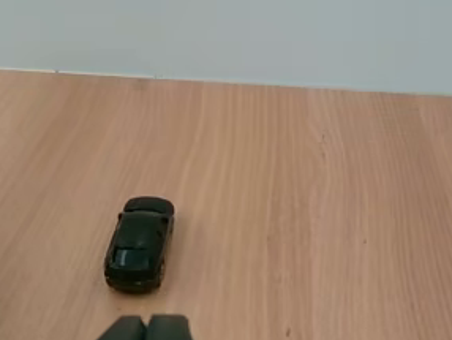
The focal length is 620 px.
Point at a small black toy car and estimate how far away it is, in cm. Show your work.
Position in the image: (133, 263)
Edge pixels: (113, 238), (165, 249)
Size in pixels = √((165 − 113)² + (249 − 238)²) = 53 px
True size ≈ 2.7 cm
Distance = focal length × true size ÷ size in pixels = 620 × 2.7 ÷ 53 = 31.6 cm
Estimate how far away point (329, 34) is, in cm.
46.0
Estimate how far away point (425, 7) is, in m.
0.44
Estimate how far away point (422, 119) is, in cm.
44.4
